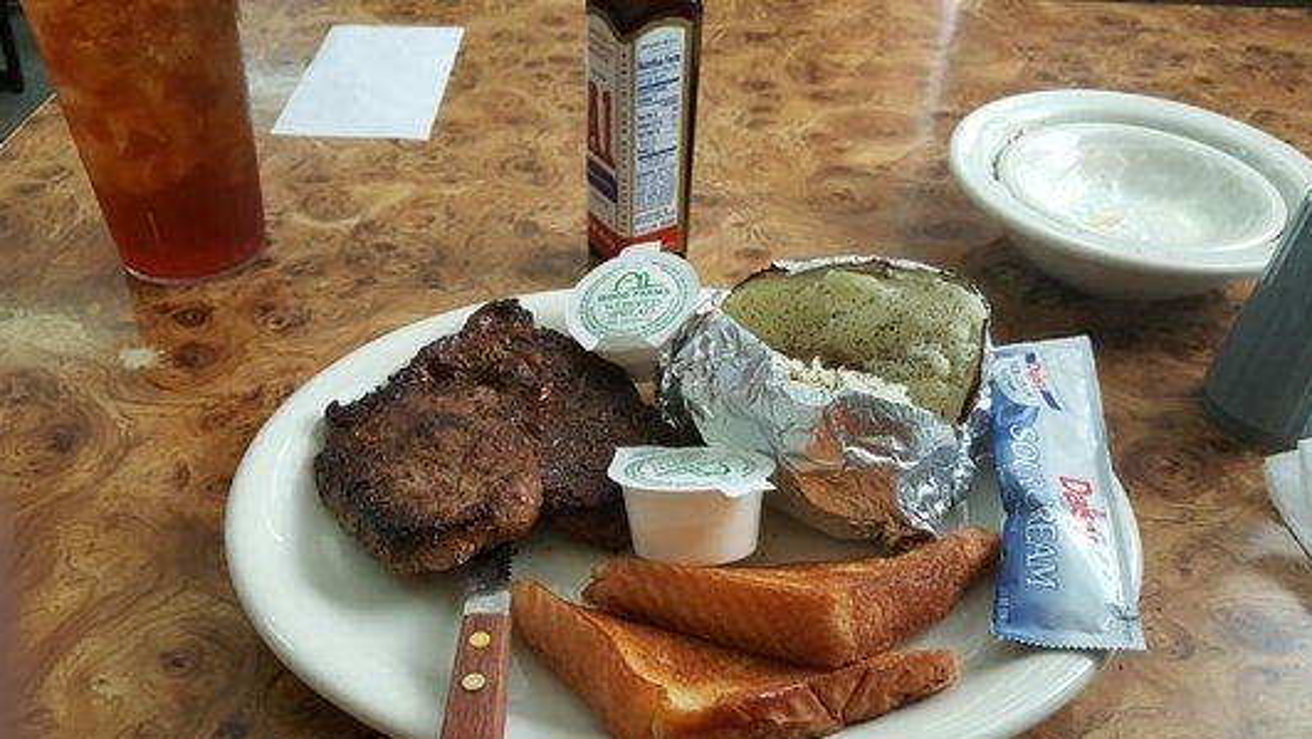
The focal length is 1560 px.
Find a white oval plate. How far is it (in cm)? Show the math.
Position in the image: (544, 720)
Edges: (226, 542), (1041, 720)
Apparent span = sqrt((1041 - 226)**2 + (720 - 542)**2) = 834 px
Actual span ~ 26.3 cm
Depth = focal length * actual span / apparent span = 1560 * 26.3 / 834 = 49.2 cm
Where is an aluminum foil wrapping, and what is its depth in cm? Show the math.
Position in the image: (824, 426)
Edges: (668, 344), (962, 495)
Apparent span = sqrt((962 - 668)**2 + (495 - 344)**2) = 331 px
Actual span ~ 11.3 cm
Depth = focal length * actual span / apparent span = 1560 * 11.3 / 331 = 53.3 cm
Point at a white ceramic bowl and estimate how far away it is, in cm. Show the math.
Position in the image: (1127, 189)
Edges: (950, 159), (1290, 213)
Apparent span = sqrt((1290 - 950)**2 + (213 - 159)**2) = 344 px
Actual span ~ 15.7 cm
Depth = focal length * actual span / apparent span = 1560 * 15.7 / 344 = 71.2 cm
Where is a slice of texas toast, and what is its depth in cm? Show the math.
Position in the image: (710, 685)
Edges: (517, 631), (947, 685)
Apparent span = sqrt((947 - 517)**2 + (685 - 631)**2) = 433 px
Actual span ~ 13.0 cm
Depth = focal length * actual span / apparent span = 1560 * 13.0 / 433 = 46.8 cm
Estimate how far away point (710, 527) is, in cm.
51.9
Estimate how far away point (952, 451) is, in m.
0.53
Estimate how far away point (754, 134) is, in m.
0.82
